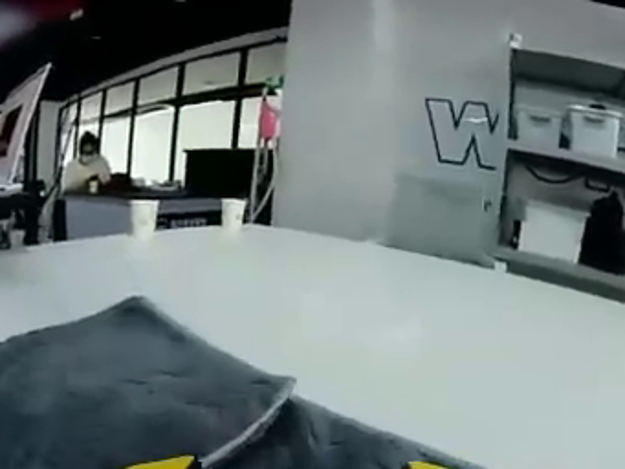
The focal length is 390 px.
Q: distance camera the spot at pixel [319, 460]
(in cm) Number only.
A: 18.0
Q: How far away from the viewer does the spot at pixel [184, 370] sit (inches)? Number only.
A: 9.7
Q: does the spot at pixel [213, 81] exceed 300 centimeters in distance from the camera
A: yes
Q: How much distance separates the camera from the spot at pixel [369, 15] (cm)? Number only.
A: 247.7
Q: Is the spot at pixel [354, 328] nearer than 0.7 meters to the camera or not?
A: yes
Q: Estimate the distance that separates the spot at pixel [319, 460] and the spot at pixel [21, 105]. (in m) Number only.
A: 0.862
